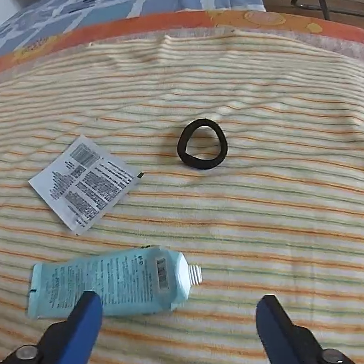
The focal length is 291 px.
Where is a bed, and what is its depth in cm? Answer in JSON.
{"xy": [337, 31], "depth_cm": 30.9}
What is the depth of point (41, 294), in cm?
16.4
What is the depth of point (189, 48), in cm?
26.9
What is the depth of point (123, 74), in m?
0.265
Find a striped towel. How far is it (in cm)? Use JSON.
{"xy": [267, 222], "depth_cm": 16.5}
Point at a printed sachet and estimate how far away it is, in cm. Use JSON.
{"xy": [84, 182], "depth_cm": 19.9}
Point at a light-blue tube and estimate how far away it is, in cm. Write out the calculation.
Pixel: (121, 284)
Edges: (109, 252), (116, 317)
Span in the image = sqrt((116 - 109)**2 + (317 - 252)**2) = 65 px
Physical span ~ 3.6 cm
Depth = focal length * physical span / span in the image = 291 * 3.6 / 65 = 16.1 cm
